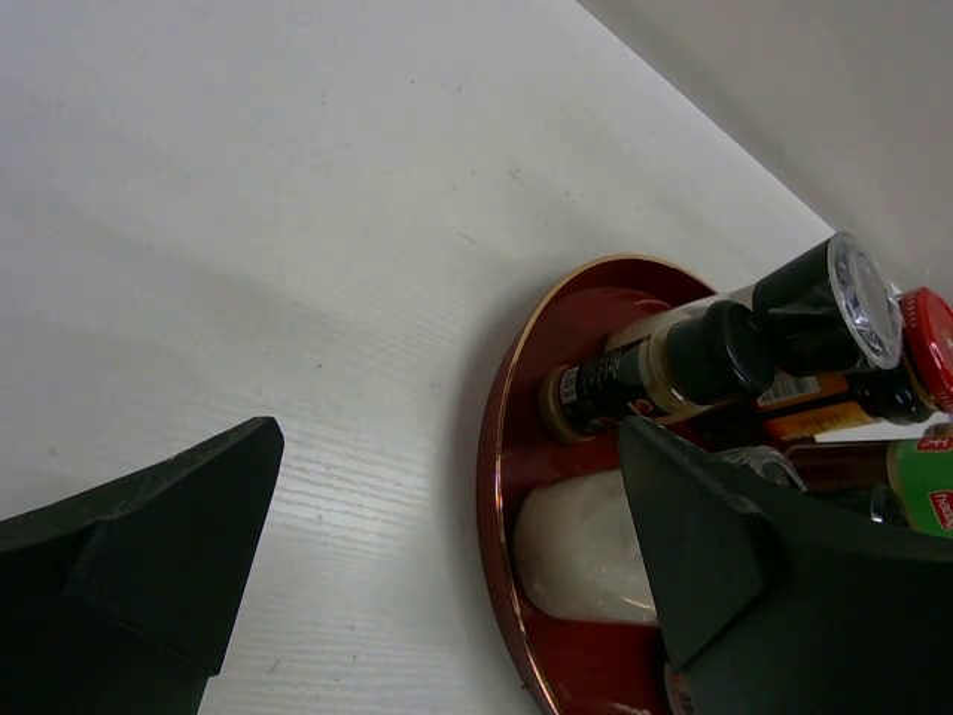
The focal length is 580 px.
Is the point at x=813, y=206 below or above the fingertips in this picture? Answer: In the picture, the point at x=813, y=206 is above the fingertips.
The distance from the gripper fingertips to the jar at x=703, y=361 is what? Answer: Close to 0.122 m.
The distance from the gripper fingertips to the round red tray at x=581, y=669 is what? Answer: Close to 0.178 m.
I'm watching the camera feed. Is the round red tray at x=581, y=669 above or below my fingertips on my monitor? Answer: The round red tray at x=581, y=669 appears below the fingertips in the 2D image.
